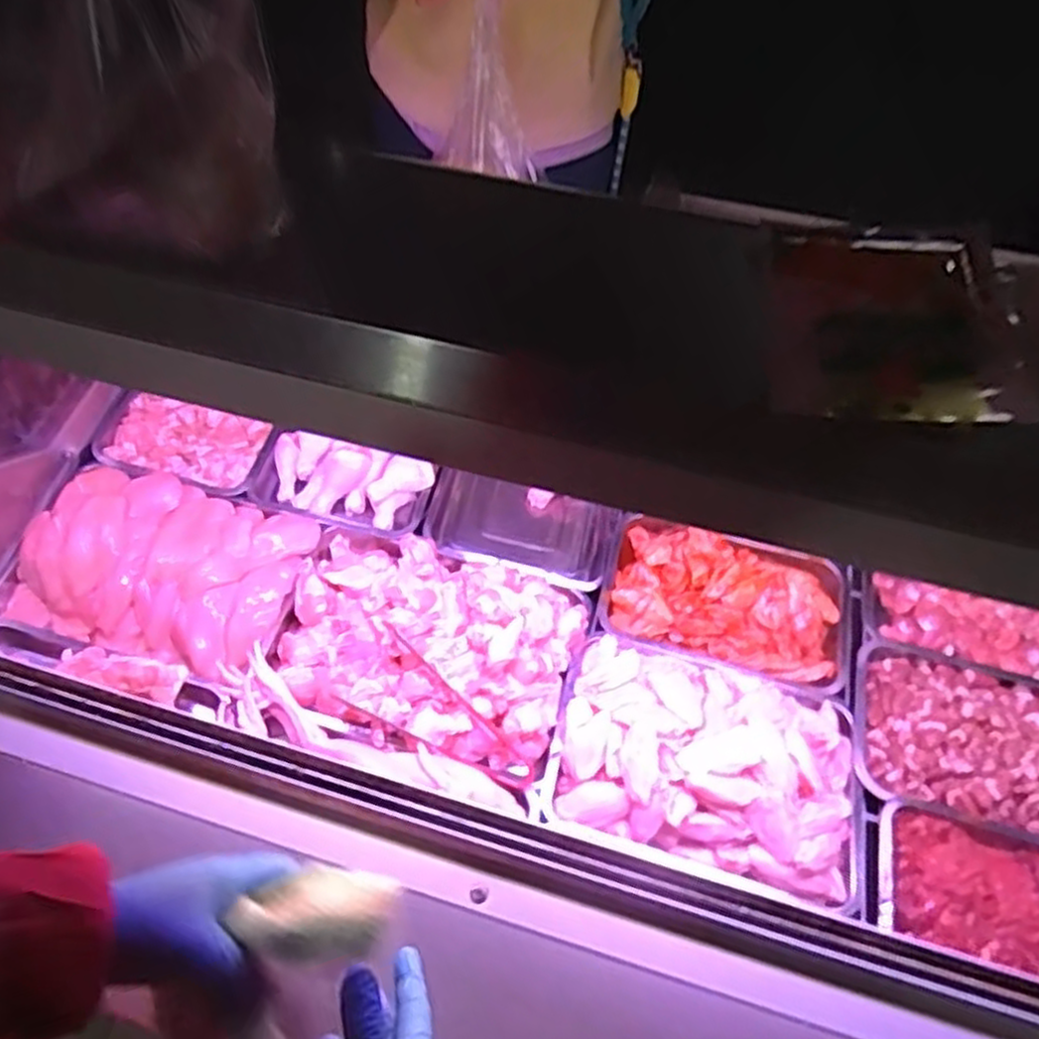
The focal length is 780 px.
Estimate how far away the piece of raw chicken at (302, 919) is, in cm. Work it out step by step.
Endpoints: (225, 913), (393, 913)
Actual size ~ 10.1 cm
Size in the image = 393 - 225 = 168 px
Distance = focal length * actual size / size in the image = 780 * 10.1 / 168 = 46.9 cm
